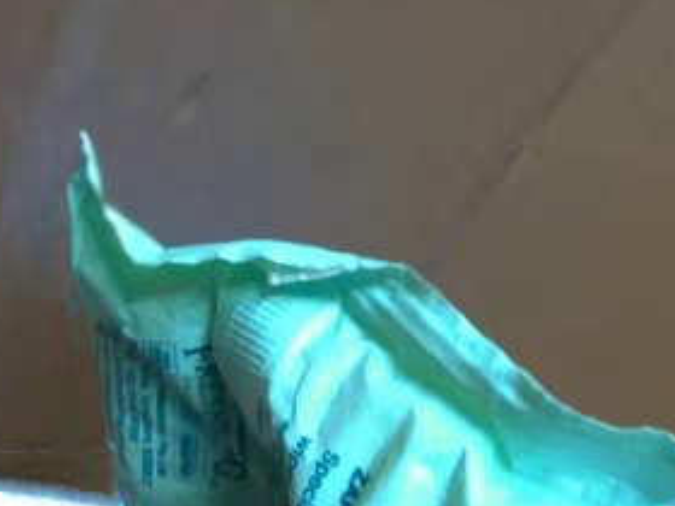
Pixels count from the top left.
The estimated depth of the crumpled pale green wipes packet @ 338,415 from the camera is eight centimetres.
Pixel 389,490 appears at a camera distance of seven centimetres.
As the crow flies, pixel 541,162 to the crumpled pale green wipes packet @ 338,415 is nineteen centimetres.
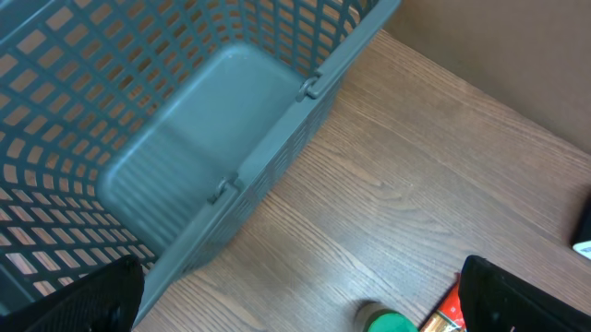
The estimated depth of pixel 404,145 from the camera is fifty-one centimetres.
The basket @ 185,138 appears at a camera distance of fifty-one centimetres.
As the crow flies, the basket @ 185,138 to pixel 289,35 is twenty-four centimetres.
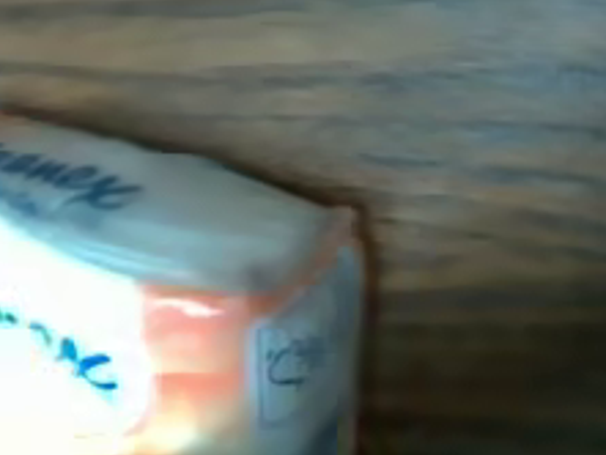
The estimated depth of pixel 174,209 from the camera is nine centimetres.
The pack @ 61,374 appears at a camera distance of nine centimetres.
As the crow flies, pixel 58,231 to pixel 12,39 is three centimetres.
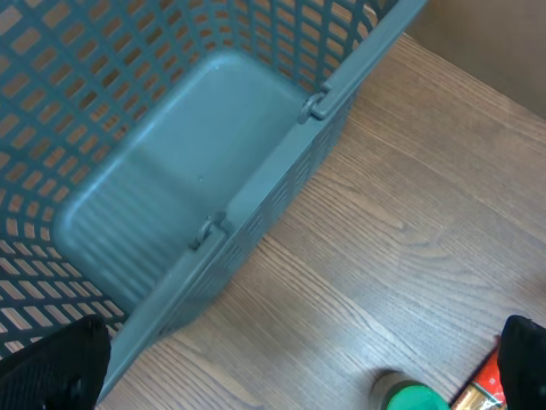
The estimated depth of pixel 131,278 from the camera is forty-eight centimetres.
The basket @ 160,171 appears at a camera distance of fifty-two centimetres.
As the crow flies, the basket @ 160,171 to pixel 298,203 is nineteen centimetres.
